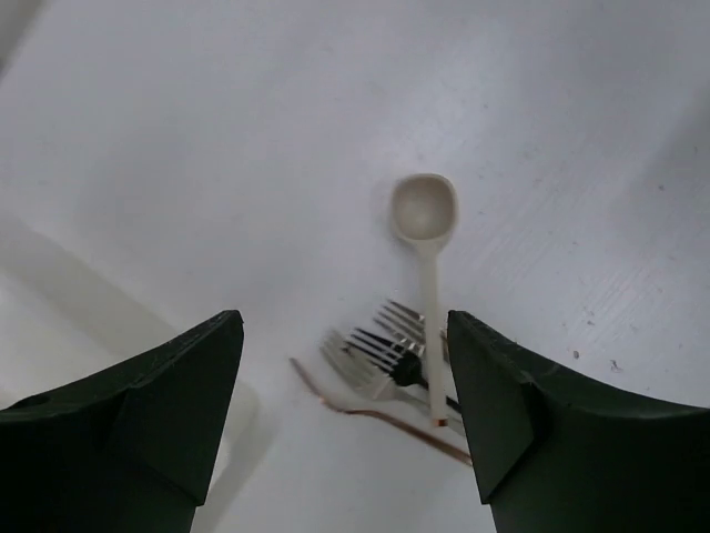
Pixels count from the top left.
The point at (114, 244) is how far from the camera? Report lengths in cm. Depth: 34.4 cm.
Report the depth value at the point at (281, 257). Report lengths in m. I'd estimate 0.328 m.
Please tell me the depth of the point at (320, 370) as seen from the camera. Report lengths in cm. The point at (320, 370) sits about 32.8 cm away.
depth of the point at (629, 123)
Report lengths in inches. Approximately 11.5 in.
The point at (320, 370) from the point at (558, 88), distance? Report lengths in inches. roughly 10.4 in
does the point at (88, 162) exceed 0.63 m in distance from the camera No.
